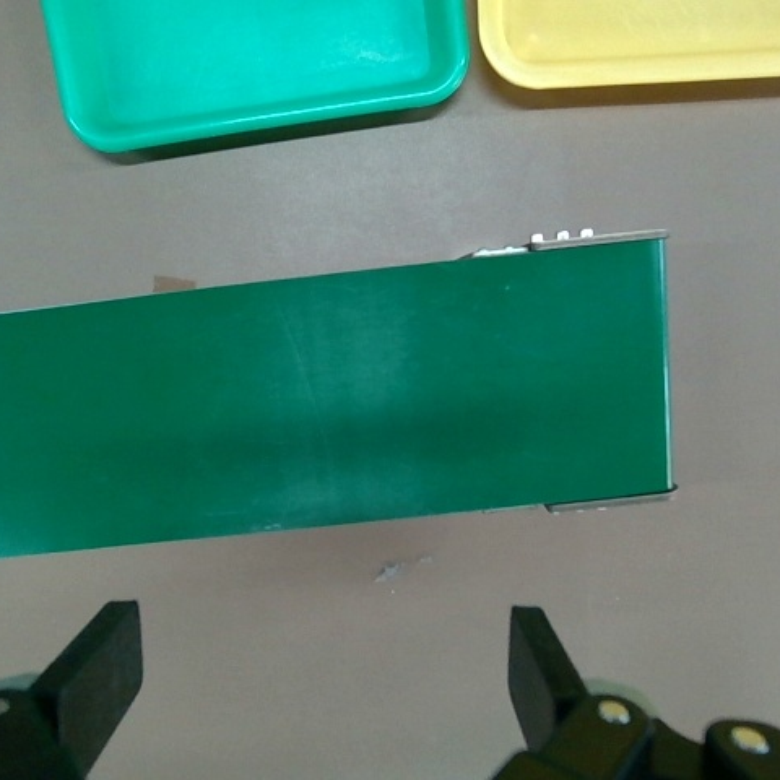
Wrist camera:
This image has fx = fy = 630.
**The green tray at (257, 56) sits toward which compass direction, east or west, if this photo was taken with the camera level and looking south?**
east

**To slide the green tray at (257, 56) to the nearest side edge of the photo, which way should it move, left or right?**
left

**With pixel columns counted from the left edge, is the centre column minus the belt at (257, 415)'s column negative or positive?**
positive

